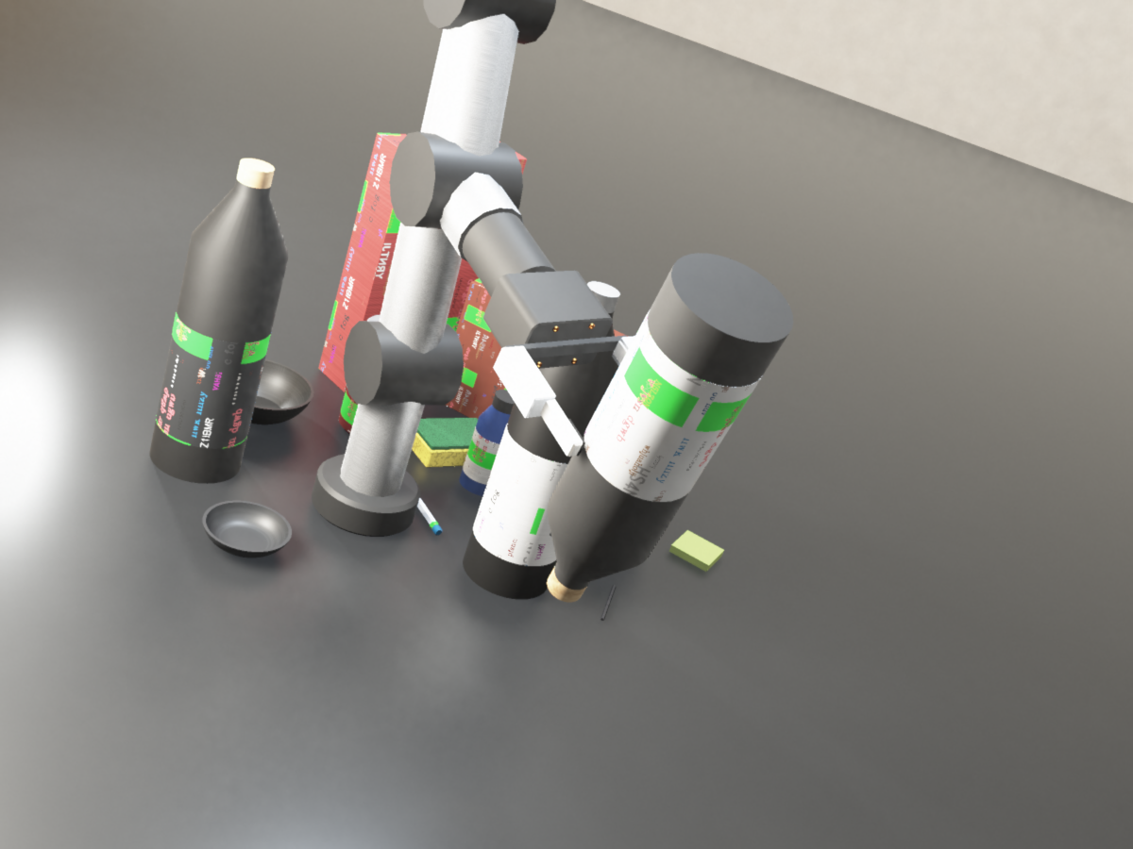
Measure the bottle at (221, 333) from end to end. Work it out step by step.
Real size ≈ 31.8 cm
Edges: (192, 482), (257, 159)
Apparent size = √((257 - 192)² + (482 - 159)²) = 329 px
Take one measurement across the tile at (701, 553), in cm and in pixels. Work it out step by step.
Real size ≈ 4.8 cm
Edges: (677, 540), (716, 561)
Apparent size = √((716 - 677)² + (561 - 540)²) = 44 px
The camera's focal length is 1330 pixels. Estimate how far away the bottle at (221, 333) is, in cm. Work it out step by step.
Distance from the camera = focal length × real size / apparent size = 1330 × 31.8 / 329 = 128.6 cm
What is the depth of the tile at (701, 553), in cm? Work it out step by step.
Distance from the camera = focal length × real size / apparent size = 1330 × 4.8 / 44 = 145.1 cm
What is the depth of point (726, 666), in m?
1.280
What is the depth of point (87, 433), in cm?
129.4
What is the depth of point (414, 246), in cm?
118.2
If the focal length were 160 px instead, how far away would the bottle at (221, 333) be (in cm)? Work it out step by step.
Distance from the camera = focal length × real size / apparent size = 160 × 31.8 / 329 = 15.5 cm
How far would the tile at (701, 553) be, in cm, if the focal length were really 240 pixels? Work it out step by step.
Distance from the camera = focal length × real size / apparent size = 240 × 4.8 / 44 = 26.2 cm
